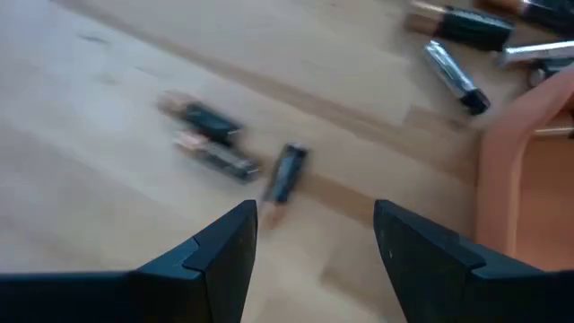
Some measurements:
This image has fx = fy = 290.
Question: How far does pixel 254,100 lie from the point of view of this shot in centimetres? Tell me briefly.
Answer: The scene depth at pixel 254,100 is 17 centimeters.

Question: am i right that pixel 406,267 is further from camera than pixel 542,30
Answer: No.

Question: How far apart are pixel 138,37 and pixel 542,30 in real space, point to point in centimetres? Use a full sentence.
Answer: Measured point to point, pixel 138,37 and pixel 542,30 are 23 centimeters apart.

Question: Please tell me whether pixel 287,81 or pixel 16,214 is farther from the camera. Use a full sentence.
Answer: In terms of distance to the camera, between pixel 287,81 and pixel 16,214 the larger belongs to pixel 16,214.

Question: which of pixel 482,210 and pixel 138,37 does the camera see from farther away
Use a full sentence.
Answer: From the camera's viewpoint, the farther of pixel 482,210 and pixel 138,37 is pixel 138,37.

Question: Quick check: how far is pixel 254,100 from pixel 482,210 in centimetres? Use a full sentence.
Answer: The direct distance between pixel 254,100 and pixel 482,210 works out to 13 centimeters.

